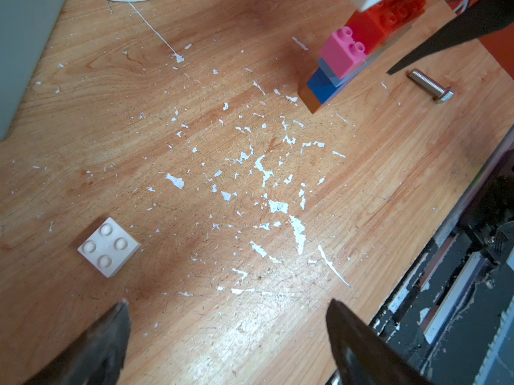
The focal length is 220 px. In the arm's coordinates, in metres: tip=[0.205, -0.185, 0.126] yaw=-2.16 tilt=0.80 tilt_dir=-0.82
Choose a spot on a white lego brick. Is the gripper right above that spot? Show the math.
White lego brick: at (110, 245)
Spot straight below the gripper: (197, 285)
Gap right in the picture ≈ -0.073 m
Gap up in the picture ≈ 0.032 m
Picture right, in the arm's axes = (cos(yaw), sin(yaw)) = (cos(-2.16), sin(-2.16)) = (-0.556, -0.831)
Picture up, in the arm's axes = (-sin(yaw), cos(yaw)) = (0.831, -0.556)
Move = gap right * picture right + gap up * picture up = -0.073 * (-0.556, -0.831) + 0.032 * (0.831, -0.556) = (0.067, 0.043) m
Goal = tip + move = (0.205, -0.185) + (0.067, 0.043) = (0.272, -0.142) m
Distance to move = sqrt(0.067^2 + 0.043^2) = 0.080 m
Lined up (within 0.02 m)? 0.080 >= 0.02, so no
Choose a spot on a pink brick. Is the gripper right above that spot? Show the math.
Pink brick: at (342, 52)
Spot straight below the gripper: (197, 285)
Gap right in the picture ≈ 0.106 m
Gap up in the picture ≈ 0.178 m
Picture right, in the arm's axes = (cos(yaw), sin(yaw)) = (cos(-2.16), sin(-2.16)) = (-0.556, -0.831)
Picture up, in the arm's axes = (-sin(yaw), cos(yaw)) = (0.831, -0.556)
Move = gap right * picture right + gap up * picture up = 0.106 * (-0.556, -0.831) + 0.178 * (0.831, -0.556) = (0.089, -0.187) m
Goal = tip + move = (0.205, -0.185) + (0.089, -0.187) = (0.294, -0.372) m
Distance to move = sqrt(0.089^2 + (-0.187)^2) = 0.207 m
Lined up (within 0.02 m)? 0.207 >= 0.02, so no
